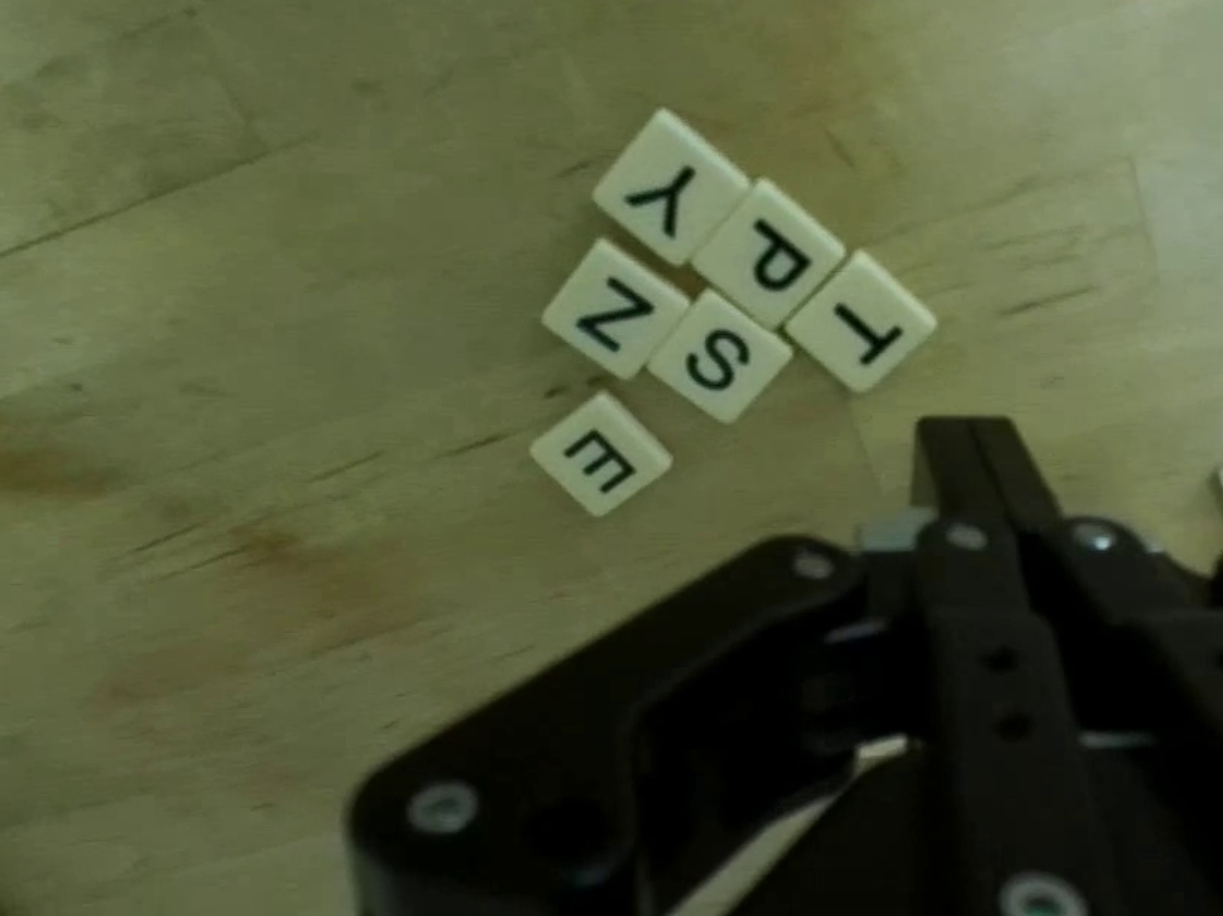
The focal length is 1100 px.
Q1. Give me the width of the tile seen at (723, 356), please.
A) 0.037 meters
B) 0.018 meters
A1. B

